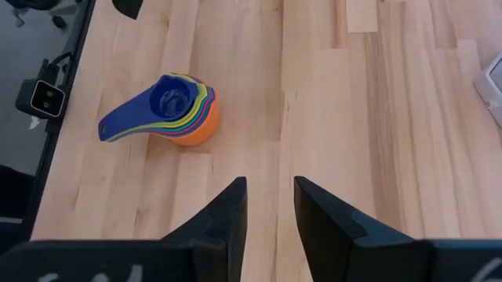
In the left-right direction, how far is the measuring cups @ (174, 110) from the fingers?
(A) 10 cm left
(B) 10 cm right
A
